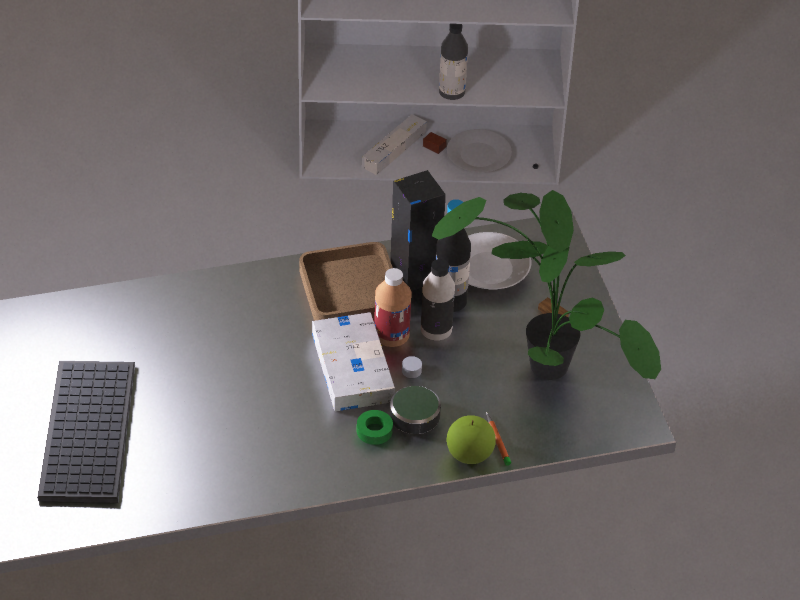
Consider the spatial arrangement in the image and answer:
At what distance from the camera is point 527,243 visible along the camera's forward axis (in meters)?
3.463

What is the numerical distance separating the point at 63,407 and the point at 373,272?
0.624m

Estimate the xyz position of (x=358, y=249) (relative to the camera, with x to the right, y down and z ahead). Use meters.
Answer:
(-0.075, -0.091, 3.754)

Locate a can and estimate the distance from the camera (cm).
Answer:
(415, 409), 347.1 cm

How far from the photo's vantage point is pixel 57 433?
3435mm

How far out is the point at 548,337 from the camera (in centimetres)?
352.8

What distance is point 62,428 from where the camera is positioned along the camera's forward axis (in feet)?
11.297

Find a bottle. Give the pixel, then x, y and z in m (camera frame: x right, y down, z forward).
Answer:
(393, 309), at (-0.011, 0.016, 3.551)

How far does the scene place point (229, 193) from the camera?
503.2cm

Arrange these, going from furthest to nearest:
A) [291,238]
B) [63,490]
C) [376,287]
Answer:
[291,238], [376,287], [63,490]

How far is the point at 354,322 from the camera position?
3606 mm

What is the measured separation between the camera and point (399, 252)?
3.684 m

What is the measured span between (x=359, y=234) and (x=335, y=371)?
1447mm

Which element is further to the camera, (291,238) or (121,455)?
(291,238)

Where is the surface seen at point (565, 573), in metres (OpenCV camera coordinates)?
(0.340, 0.561, 4.258)

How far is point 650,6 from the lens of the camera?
18.365ft

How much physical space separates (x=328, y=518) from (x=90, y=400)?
0.970m

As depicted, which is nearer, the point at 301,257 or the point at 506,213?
the point at 301,257

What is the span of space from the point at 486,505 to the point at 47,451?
124.4 centimetres
